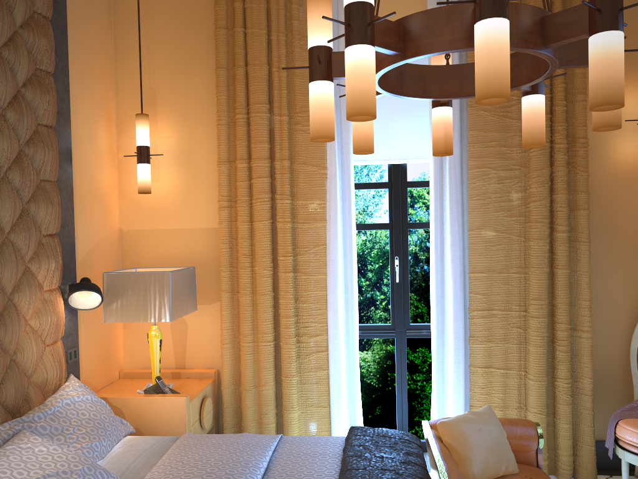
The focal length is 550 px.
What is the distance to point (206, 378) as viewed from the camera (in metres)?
3.86

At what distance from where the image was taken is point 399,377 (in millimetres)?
4088

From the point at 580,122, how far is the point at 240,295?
2451 millimetres

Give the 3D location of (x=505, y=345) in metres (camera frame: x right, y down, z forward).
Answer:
(1.22, 0.62, 3.62)

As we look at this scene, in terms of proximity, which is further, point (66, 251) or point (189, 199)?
point (189, 199)

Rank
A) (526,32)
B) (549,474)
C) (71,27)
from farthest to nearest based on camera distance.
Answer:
(549,474) > (71,27) > (526,32)

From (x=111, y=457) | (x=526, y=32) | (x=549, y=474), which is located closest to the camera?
(x=526, y=32)

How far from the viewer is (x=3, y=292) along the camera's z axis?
2.57 meters

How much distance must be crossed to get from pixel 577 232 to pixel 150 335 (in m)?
2.79

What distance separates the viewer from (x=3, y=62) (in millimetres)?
2602

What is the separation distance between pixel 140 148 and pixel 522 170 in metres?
2.52

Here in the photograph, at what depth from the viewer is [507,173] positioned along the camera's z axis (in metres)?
3.58

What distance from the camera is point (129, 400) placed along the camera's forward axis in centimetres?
328

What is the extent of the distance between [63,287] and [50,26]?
1.43 metres

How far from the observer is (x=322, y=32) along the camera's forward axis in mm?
1887

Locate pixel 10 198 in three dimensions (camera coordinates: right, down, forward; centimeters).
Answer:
(-146, -25, 261)

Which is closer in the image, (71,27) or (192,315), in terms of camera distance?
(71,27)

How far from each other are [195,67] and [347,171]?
1.32 meters

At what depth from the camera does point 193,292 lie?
365cm

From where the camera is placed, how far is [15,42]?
8.88ft

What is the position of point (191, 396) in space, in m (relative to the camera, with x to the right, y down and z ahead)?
(-0.79, 0.90, 3.42)

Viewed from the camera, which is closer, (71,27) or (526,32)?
(526,32)

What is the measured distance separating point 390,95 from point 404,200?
1.99 m
